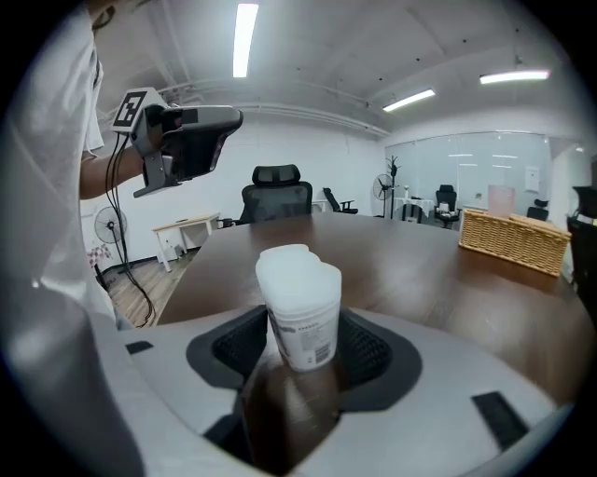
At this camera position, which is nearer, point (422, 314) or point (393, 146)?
point (422, 314)

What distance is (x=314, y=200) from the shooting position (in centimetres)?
325.5

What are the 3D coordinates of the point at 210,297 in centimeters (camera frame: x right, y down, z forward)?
(-13.6, 8.7, 17.6)

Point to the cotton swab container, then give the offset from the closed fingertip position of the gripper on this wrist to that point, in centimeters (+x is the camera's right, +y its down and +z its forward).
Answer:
(299, 312), offset (0.6, -1.3, -3.7)

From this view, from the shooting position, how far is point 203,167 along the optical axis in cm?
17.4

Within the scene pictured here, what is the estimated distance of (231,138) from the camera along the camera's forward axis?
236.5cm

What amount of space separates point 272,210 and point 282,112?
271.0 centimetres

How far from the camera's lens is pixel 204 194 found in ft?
8.005

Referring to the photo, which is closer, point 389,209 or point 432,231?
point 432,231

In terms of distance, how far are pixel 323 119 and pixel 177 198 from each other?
3.558 m

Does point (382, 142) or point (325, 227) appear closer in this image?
point (325, 227)

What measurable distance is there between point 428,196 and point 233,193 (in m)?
4.593

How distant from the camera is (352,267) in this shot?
0.767 feet

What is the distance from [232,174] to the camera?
2568 millimetres

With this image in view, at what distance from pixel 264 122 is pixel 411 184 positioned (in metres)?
3.981

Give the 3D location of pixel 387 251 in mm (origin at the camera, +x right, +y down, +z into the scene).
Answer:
(186, 28, 281)

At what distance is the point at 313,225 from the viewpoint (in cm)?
57.2

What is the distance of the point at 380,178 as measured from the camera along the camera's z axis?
12.354 ft
